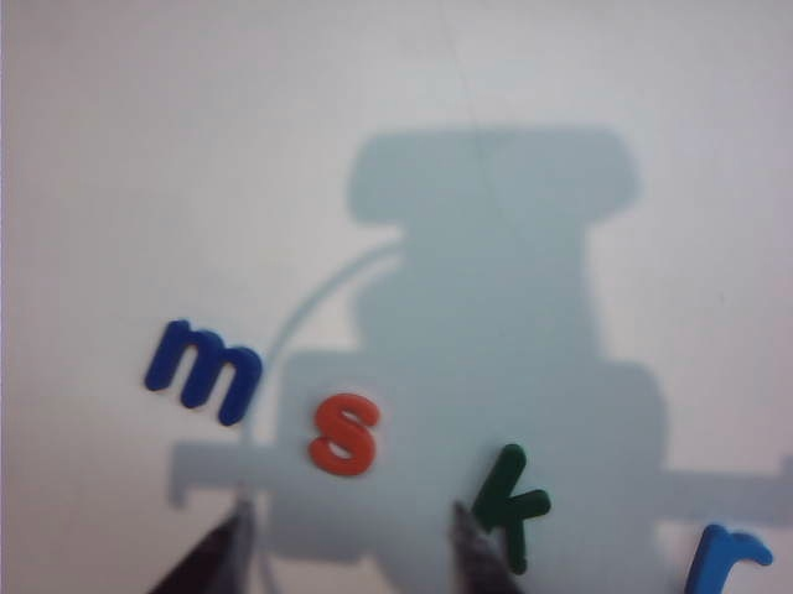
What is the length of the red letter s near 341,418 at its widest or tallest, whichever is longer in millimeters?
24 mm

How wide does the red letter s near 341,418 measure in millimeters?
17 mm

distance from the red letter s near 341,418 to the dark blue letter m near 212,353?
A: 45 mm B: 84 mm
A

